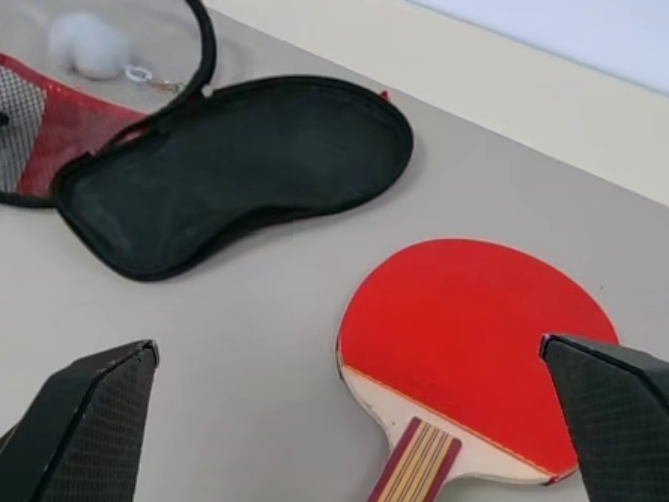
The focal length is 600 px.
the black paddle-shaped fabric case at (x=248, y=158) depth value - 417 millimetres
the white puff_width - 64 millimetres
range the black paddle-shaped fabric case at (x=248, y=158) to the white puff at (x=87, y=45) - 173 millimetres
